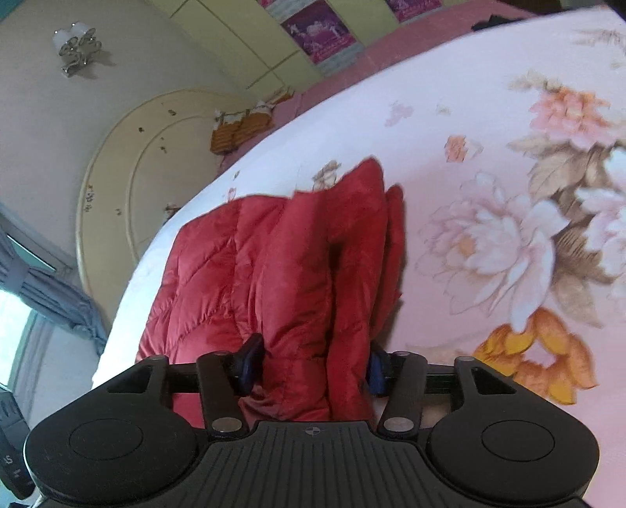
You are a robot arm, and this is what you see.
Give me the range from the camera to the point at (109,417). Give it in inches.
1.9 inches

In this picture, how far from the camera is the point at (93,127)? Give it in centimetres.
94.6 centimetres

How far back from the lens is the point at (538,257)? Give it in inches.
5.9 inches

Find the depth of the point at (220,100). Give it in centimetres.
159.2 centimetres

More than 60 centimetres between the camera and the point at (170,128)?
yes

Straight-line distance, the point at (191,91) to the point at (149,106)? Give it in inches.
14.8 inches

